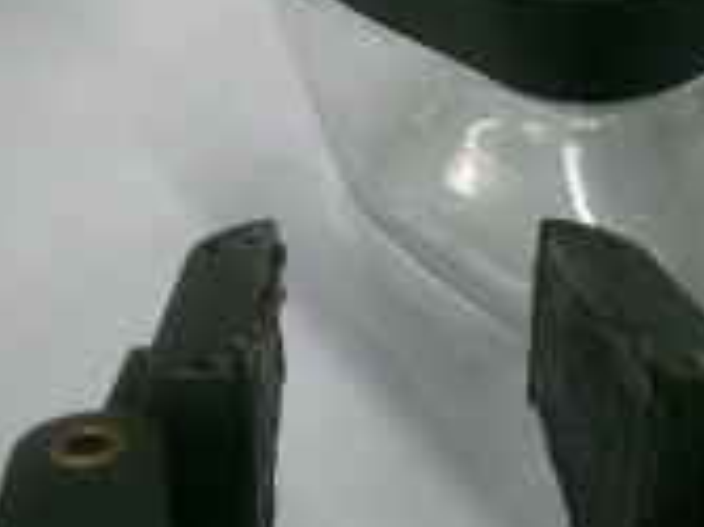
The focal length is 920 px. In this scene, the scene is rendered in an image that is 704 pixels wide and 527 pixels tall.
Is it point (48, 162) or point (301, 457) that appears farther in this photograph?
point (48, 162)

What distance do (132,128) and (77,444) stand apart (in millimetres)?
142

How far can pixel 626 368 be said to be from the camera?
7.7cm

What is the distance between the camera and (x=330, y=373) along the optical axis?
15.9cm

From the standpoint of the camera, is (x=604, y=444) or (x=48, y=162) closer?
(x=604, y=444)

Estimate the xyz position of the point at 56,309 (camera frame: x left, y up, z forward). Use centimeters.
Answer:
(5.8, -0.9, 18.1)

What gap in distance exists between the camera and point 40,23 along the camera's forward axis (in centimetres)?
23.1

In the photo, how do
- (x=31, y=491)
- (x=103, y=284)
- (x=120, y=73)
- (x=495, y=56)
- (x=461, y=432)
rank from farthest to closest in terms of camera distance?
(x=120, y=73) → (x=103, y=284) → (x=461, y=432) → (x=495, y=56) → (x=31, y=491)

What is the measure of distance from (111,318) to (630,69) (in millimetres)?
118

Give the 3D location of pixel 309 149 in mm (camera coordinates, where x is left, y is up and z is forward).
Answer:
(9, 23, 188)

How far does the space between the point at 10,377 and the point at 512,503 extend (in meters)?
0.10

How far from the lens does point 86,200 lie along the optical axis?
19.4cm

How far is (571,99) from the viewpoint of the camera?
9.4cm

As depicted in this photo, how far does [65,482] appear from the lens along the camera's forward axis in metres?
0.07

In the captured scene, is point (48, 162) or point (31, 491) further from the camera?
point (48, 162)

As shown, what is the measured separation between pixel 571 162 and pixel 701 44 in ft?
0.28

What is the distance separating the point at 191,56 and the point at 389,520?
0.12m

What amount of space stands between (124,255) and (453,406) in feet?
0.25

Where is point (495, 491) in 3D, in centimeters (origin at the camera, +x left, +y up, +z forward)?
(-2.2, -3.5, 14.2)

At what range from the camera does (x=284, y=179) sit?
7.29 inches

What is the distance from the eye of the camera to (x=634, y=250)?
0.09 meters

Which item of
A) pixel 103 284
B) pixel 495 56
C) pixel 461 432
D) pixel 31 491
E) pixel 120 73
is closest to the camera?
pixel 31 491

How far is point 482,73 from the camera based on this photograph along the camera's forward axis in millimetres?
99
